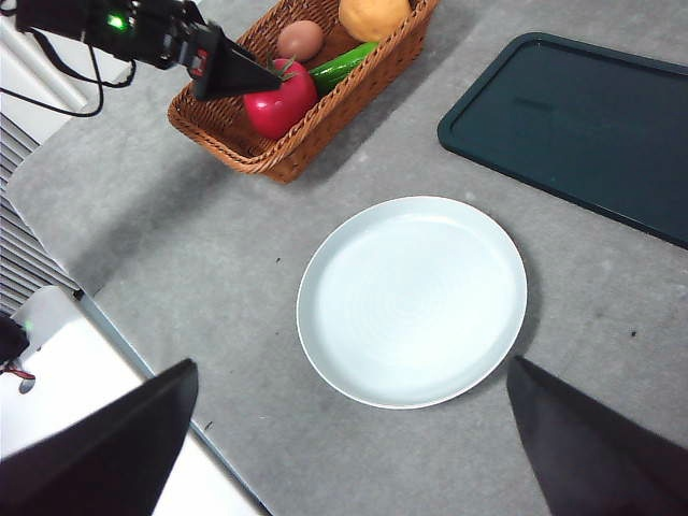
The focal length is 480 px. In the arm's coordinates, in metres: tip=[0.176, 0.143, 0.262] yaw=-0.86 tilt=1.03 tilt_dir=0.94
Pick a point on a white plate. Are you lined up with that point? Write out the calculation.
White plate: at (412, 301)
Spot straight below the gripper: (483, 513)
Error right in the picture ≈ -0.033 m
Error up in the picture ≈ 0.154 m
Picture right, in the arm's axes = (cos(yaw), sin(yaw)) = (cos(-0.86), sin(-0.86)) = (0.652, -0.758)
Picture up, in the arm's axes = (-sin(yaw), cos(yaw)) = (0.758, 0.652)
Move = error right × picture right + error up × picture up = -0.033 × (0.652, -0.758) + 0.154 × (0.758, 0.652) = (0.095, 0.125) m
Target = tip + move = (0.176, 0.143) + (0.095, 0.125) = (0.271, 0.268) m
Length of the move = √(0.095² + 0.125²) = 0.157 m
Lined up (within 0.02 m)? 0.157 ≥ 0.02, so no
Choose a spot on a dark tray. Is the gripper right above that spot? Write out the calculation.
Dark tray: at (586, 125)
Spot straight below the gripper: (483, 513)
Error right in the picture ≈ 0.135 m
Error up in the picture ≈ 0.296 m
Picture right, in the arm's axes = (cos(yaw), sin(yaw)) = (cos(-0.86), sin(-0.86)) = (0.652, -0.758)
Picture up, in the arm's axes = (-sin(yaw), cos(yaw)) = (0.758, 0.652)
Move = error right × picture right + error up × picture up = 0.135 × (0.652, -0.758) + 0.296 × (0.758, 0.652) = (0.312, 0.091) m
Target = tip + move = (0.176, 0.143) + (0.312, 0.091) = (0.488, 0.234) m
Length of the move = √(0.312² + 0.091²) = 0.325 m
Lined up (within 0.02 m)? 0.325 ≥ 0.02, so no
